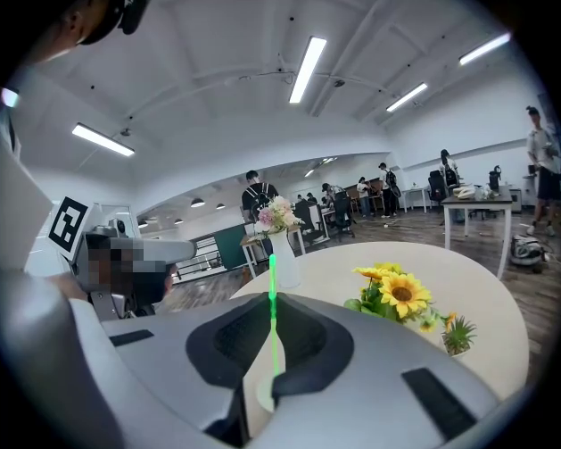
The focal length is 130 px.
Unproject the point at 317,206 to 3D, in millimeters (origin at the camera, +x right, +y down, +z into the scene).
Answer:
(824, -403, 2967)

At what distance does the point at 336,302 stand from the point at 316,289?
105mm

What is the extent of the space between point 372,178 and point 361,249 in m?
4.671

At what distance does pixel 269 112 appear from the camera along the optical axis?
2.698 m

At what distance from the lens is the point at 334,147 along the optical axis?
3.020 metres

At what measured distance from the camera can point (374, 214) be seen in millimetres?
4188

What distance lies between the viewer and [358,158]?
4.386 m

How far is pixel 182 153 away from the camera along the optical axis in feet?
8.111

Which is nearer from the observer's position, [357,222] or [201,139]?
[201,139]

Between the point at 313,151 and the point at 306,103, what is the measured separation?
1200 millimetres

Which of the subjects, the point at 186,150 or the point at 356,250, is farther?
the point at 186,150

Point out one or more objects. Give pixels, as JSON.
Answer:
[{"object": "thin bright green stick", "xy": [272, 310]}]

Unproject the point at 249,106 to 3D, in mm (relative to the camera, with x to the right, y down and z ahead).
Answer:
(-670, -2585, 2360)

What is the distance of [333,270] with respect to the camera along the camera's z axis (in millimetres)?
565

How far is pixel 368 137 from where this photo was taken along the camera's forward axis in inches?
124.07

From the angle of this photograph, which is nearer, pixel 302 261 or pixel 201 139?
pixel 302 261

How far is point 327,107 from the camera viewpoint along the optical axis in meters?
2.695

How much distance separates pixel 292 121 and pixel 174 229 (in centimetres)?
522.4
